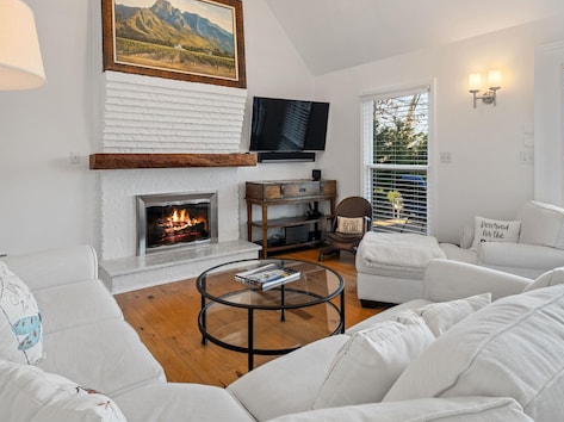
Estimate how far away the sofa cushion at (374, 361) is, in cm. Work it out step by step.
Edges: (407, 312), (323, 408)
Real size ≈ 30.3 cm
Size in pixels = √((407 − 323)² + (408 − 312)²) = 128 px
Focal length ≈ 370 px
Distance = focal length × real size / size in pixels = 370 × 30.3 / 128 = 87.6 cm
